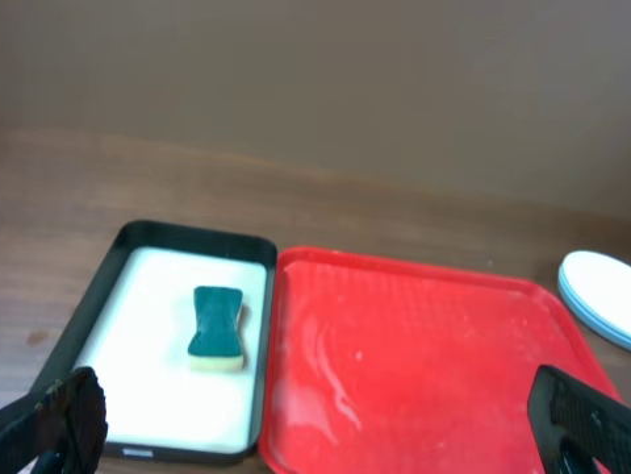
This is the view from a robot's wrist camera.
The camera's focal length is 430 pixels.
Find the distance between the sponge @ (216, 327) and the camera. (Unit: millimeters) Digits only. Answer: 431
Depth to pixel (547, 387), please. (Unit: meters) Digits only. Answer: 0.088
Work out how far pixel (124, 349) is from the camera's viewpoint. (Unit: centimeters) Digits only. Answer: 42.0
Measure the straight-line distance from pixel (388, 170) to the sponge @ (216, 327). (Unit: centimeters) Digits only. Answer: 48.3
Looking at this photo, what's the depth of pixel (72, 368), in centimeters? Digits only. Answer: 39.5
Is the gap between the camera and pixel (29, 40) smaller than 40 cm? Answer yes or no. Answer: No
